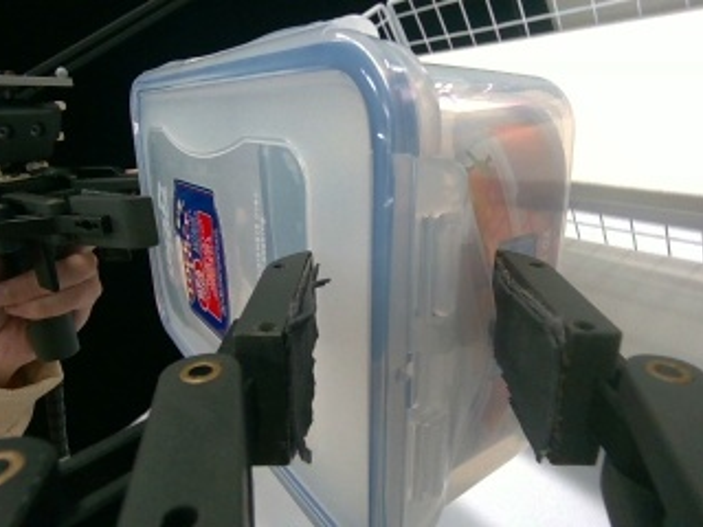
Question: how far away is point (128, 38) from point (372, 80)
[millimeters] Tell me briefly.
Answer: It's about 1116mm.

Question: Tell me how far into the scene point (128, 38) sits, measured from the camera. [millimeters] Tell me briefly.
Answer: Looks like 995mm.

Question: At what distance from the camera does point (317, 95) appear, in millimeters? Tell me briefly.
Answer: Its depth is about 96mm.

Question: what is distance of point (372, 80) to the camera
[millimeters] Tell me briefly.
Answer: Estimated at 81mm.

